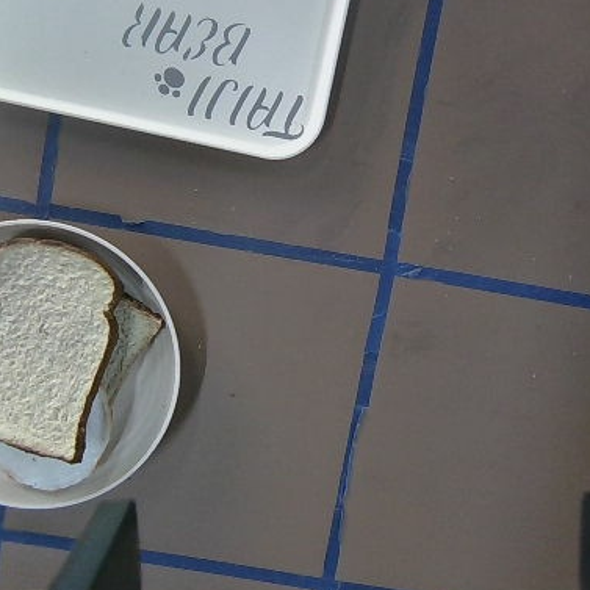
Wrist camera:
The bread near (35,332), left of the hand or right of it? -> left
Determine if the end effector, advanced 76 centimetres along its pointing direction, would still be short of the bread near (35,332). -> Nope.
